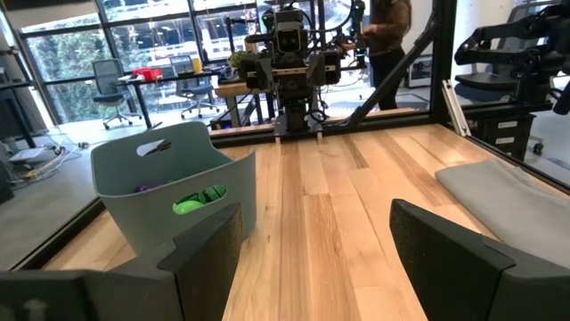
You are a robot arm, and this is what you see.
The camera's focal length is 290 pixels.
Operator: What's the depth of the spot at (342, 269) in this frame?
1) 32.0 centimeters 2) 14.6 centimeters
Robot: 1
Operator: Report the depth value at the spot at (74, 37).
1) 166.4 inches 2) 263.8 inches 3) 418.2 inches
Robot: 1
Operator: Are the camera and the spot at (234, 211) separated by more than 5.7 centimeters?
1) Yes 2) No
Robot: 1
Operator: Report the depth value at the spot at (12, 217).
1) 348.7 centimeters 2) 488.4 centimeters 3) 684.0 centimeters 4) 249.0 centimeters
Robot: 4
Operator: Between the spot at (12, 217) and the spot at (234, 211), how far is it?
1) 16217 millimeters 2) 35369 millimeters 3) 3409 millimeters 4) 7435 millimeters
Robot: 3
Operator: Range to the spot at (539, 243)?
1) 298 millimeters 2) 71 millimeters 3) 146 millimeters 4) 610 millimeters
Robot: 1
